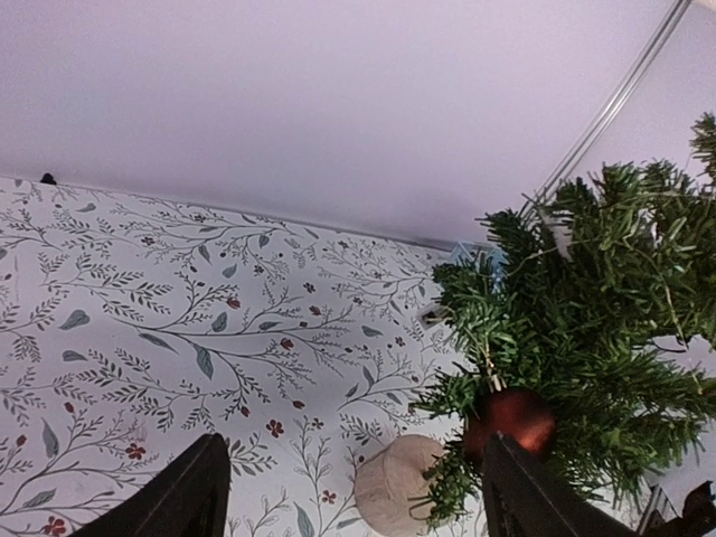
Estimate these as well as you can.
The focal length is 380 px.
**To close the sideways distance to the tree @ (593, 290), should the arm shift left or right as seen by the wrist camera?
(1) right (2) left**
(1) right

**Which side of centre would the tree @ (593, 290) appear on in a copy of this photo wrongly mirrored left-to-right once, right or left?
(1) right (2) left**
(2) left

